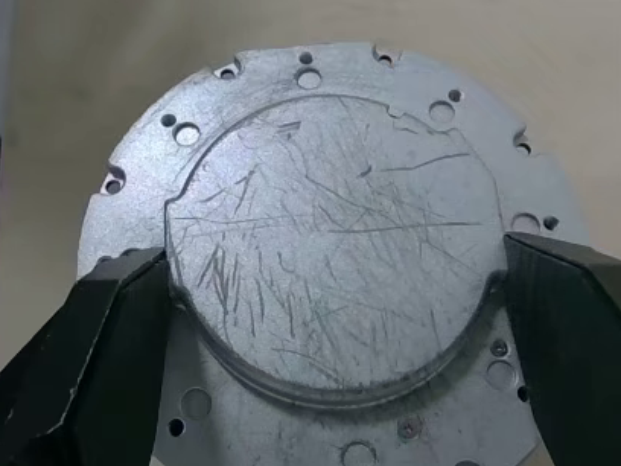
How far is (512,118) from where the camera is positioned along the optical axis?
0.363 ft

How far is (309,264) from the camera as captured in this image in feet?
0.31

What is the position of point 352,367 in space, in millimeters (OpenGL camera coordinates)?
(6, -20, -90)

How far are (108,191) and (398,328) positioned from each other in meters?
0.06

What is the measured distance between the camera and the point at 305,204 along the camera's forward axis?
0.10 meters

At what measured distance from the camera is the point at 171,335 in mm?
95

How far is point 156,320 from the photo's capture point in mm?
87

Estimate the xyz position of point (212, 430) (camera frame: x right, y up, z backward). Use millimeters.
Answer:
(-15, -29, -90)

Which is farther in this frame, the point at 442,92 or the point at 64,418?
the point at 442,92

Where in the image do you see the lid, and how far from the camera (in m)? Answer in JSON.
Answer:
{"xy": [334, 227], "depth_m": 0.098}

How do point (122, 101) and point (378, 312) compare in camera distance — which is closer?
point (378, 312)

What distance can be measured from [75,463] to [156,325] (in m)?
0.03

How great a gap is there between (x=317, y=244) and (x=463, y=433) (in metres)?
0.04

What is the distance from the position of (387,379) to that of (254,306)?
0.02 m

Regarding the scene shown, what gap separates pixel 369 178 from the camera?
10.1 centimetres

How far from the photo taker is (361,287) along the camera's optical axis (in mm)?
94

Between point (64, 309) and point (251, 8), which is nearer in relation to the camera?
point (64, 309)

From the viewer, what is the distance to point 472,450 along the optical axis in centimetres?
9.1
